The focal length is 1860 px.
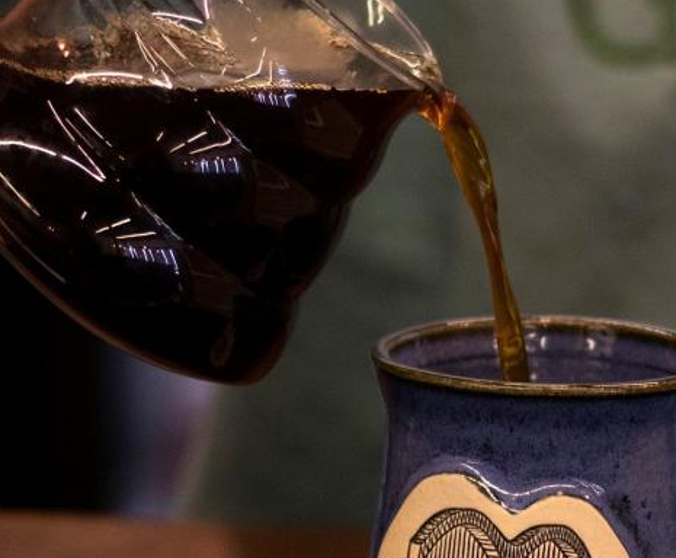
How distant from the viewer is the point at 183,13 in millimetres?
614

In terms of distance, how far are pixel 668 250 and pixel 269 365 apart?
509 millimetres

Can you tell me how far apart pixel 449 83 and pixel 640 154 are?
0.12m

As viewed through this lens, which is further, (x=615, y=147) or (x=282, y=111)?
(x=615, y=147)

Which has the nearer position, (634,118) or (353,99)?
(353,99)

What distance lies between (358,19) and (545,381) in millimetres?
147

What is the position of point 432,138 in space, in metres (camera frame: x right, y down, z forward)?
(0.06, -0.08, 1.12)

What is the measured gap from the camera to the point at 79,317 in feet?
2.08

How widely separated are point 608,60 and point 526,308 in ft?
0.53

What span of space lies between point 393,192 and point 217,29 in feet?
1.73

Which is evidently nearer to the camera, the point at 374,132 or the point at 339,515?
the point at 374,132

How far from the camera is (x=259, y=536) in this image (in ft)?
3.03

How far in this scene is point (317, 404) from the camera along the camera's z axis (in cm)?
117

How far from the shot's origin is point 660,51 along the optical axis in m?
1.08

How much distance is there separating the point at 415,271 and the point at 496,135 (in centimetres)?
10

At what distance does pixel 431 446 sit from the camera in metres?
0.61

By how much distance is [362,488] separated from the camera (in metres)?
1.17

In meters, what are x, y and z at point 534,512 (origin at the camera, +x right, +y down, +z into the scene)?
(0.06, 0.07, 0.59)

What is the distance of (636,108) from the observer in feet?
3.54

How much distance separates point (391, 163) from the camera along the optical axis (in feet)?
3.70

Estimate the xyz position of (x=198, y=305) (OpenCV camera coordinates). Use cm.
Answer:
(-5, 1, 61)
